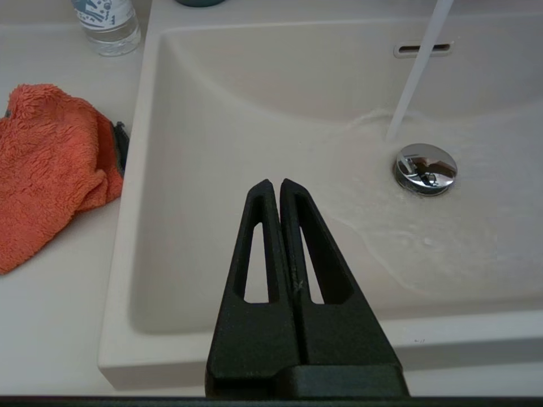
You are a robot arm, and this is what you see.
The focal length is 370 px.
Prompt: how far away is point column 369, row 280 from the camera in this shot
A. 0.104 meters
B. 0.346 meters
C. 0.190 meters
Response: B.

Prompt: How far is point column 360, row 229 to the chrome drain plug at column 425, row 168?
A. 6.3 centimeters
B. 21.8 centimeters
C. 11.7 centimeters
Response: C.

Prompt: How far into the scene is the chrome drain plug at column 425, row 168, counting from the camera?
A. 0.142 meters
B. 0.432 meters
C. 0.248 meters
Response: B.

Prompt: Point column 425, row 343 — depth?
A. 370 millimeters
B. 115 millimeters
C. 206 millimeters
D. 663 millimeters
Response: C.

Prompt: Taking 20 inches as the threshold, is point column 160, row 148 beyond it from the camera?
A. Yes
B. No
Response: B.

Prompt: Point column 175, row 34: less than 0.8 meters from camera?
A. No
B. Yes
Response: B.

